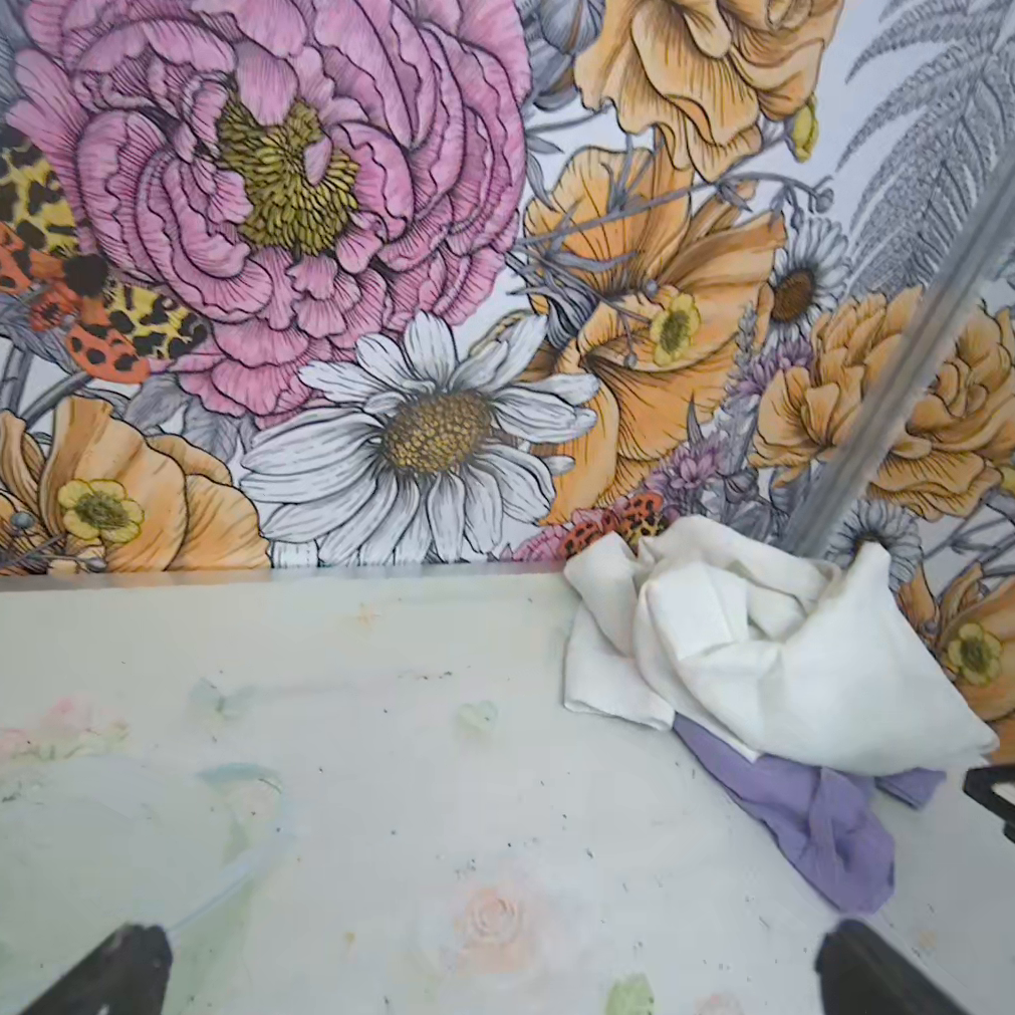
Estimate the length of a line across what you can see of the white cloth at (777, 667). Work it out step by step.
Physical size ~ 16.5 cm
Edge pixels: (765, 752), (795, 557)
Size in the image = sqrt((795 - 765)**2 + (752 - 557)**2) = 197 px
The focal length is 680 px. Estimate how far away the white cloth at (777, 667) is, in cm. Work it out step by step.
Distance = focal length * physical size / size in the image = 680 * 16.5 / 197 = 57.0 cm
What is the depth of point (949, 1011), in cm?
7.5
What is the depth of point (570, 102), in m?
0.512
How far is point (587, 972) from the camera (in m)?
0.409
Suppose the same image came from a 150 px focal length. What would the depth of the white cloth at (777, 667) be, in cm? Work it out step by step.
Distance = focal length * physical size / size in the image = 150 * 16.5 / 197 = 12.6 cm
